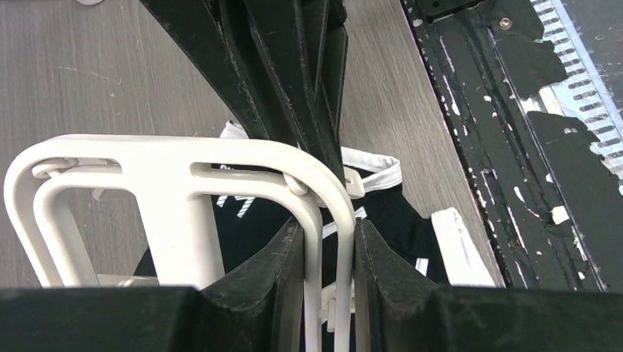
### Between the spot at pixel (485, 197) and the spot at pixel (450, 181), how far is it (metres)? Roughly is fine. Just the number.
0.03

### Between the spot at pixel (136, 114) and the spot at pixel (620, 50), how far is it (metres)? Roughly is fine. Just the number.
0.47

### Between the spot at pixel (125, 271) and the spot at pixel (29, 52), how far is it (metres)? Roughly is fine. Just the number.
0.32

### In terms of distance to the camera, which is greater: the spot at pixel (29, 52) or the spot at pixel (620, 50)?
spot at pixel (29, 52)

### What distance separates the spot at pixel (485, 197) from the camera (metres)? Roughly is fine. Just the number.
0.30

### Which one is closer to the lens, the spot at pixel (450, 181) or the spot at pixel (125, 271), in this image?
spot at pixel (450, 181)

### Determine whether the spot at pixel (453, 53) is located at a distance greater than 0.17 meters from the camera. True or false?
true

